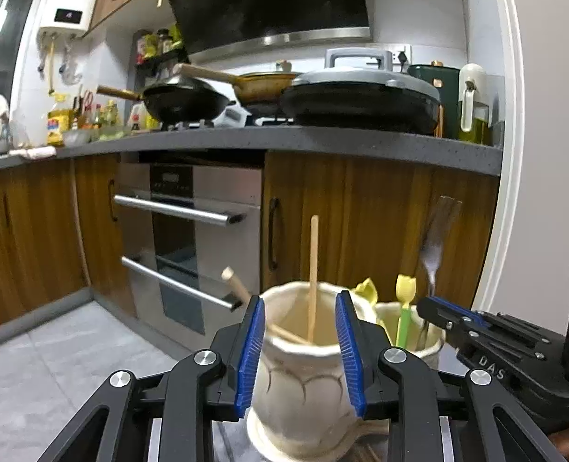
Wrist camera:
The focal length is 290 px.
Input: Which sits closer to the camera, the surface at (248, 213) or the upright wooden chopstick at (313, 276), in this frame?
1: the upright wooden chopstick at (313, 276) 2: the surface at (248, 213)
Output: 1
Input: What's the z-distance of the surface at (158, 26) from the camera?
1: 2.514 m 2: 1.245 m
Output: 2
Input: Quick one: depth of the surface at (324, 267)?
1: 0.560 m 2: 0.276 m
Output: 1
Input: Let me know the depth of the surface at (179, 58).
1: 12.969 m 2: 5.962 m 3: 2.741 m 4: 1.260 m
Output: 4
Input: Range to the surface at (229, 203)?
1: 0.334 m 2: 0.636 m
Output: 2
